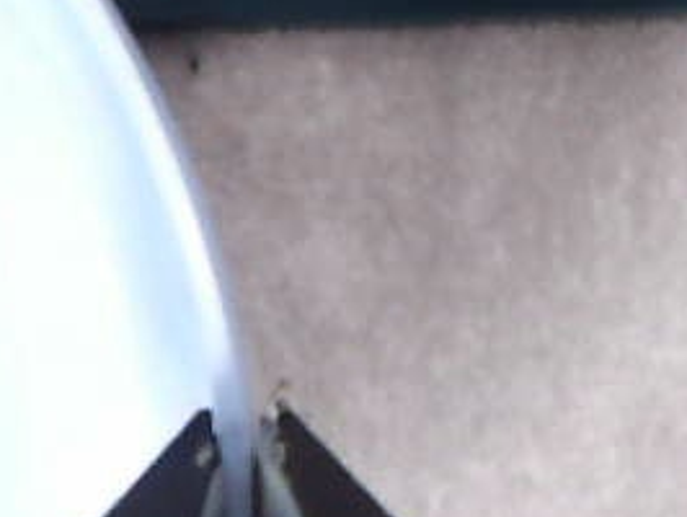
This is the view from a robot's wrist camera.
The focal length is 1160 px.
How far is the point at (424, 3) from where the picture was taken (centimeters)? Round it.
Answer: Approximately 23 centimeters
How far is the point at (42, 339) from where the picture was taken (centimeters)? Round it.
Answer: Approximately 15 centimeters
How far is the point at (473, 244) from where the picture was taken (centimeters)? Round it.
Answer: Approximately 24 centimeters
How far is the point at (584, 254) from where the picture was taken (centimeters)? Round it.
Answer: Approximately 23 centimeters
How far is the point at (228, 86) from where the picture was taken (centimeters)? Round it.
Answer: Approximately 25 centimeters
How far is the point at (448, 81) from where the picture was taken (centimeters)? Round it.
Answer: Approximately 24 centimeters
